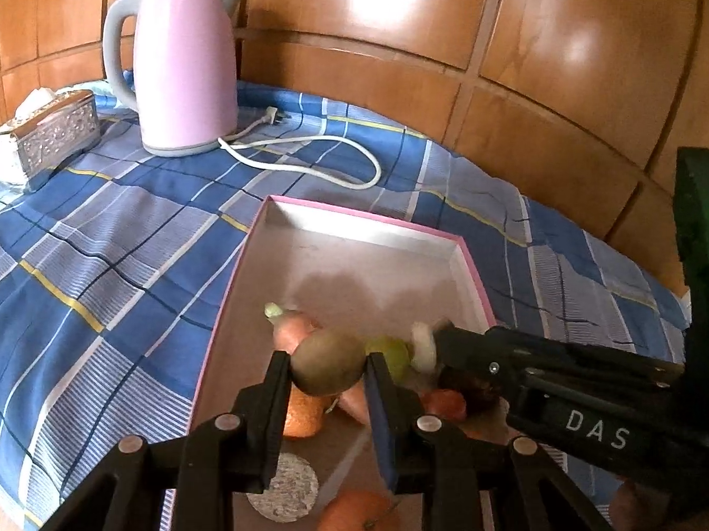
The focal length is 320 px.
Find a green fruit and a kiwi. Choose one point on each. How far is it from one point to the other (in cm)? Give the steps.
Green fruit: pixel (394, 349), depth ≈ 18.4 cm
Kiwi: pixel (327, 361), depth ≈ 10.8 cm
Difference across the image ≈ 4.2 cm
Depth difference = 18.4 - 10.8 = 7.6 cm
Distance = √(difference across the image² + depth difference²) = √(4.2² + 7.6²) = 8.7 cm
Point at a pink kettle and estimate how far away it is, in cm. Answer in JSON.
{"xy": [184, 97], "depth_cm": 32.7}
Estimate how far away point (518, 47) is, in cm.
32.4
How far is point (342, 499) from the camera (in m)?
0.12
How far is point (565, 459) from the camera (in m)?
0.16
